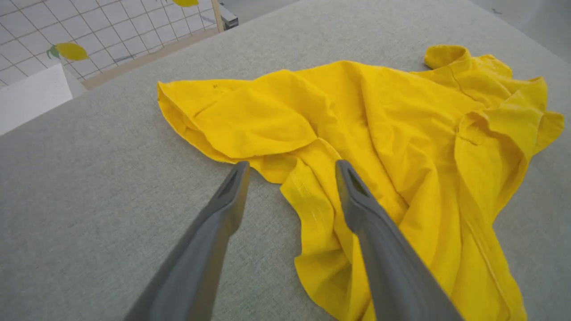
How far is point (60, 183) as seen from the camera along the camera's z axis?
0.509 ft

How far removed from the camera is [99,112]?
18.9cm

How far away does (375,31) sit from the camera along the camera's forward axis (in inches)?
10.85

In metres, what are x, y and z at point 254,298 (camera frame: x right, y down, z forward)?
(-0.019, 0.090, 0.132)

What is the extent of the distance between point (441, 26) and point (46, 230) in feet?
1.58

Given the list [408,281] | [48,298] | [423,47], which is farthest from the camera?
[423,47]

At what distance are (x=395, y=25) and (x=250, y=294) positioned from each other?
346 mm

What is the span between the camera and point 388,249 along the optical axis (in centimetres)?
6.3

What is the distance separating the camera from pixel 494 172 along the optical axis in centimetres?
17.8

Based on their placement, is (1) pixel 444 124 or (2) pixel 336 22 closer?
(1) pixel 444 124

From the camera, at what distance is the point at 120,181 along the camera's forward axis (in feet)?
0.52

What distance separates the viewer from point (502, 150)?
0.19 m

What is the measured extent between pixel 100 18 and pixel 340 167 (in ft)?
2.56

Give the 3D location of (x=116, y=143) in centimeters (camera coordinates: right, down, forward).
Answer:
(-13.7, -0.8, 17.3)

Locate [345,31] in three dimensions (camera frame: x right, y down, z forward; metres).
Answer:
(0.076, -0.152, 0.270)

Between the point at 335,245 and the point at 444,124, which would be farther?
the point at 444,124

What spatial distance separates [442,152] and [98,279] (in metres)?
0.28

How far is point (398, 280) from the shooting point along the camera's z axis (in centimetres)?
5.6

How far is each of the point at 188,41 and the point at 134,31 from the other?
168mm

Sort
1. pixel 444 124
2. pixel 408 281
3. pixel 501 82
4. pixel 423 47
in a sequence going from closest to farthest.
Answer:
1. pixel 408 281
2. pixel 444 124
3. pixel 501 82
4. pixel 423 47

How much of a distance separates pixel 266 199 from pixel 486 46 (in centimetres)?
36.6

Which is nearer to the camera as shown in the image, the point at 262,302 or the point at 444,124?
the point at 262,302

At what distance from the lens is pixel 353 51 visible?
0.825ft
